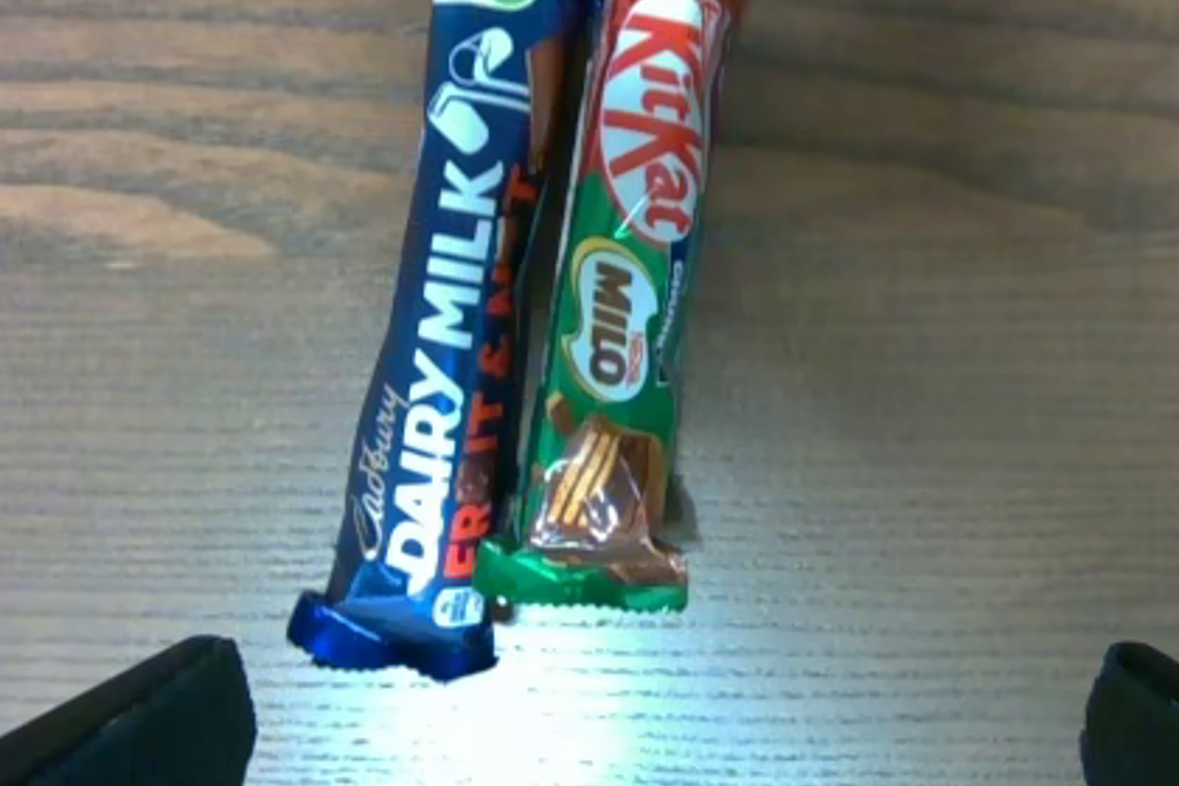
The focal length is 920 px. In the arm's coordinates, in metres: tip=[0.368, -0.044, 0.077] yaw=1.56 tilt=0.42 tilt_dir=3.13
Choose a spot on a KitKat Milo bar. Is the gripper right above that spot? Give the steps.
KitKat Milo bar: pixel (579, 551)
Spot straight below the gripper: (651, 545)
Offset right in the image ≈ -0.012 m
Offset up in the image ≈ 0.000 m
Image right, in the arm's axes = (cos(yaw), sin(yaw)) = (cos(1.56), sin(1.56)) = (0.011, 1.000)
Image up, in the arm's axes = (-sin(yaw), cos(yaw)) = (-1.000, 0.011)
Move = offset right × image right + offset up × image up = -0.012 × (0.011, 1.000) + 0.000 × (-1.000, 0.011) = (0.000, -0.012) m
Target = tip + move = (0.368, -0.044) + (0.000, -0.012) = (0.368, -0.056) m
Distance to move = √(0.000² + (-0.012)²) = 0.012 m
Lined up (within 0.02 m)? 0.012 < 0.02, so yes
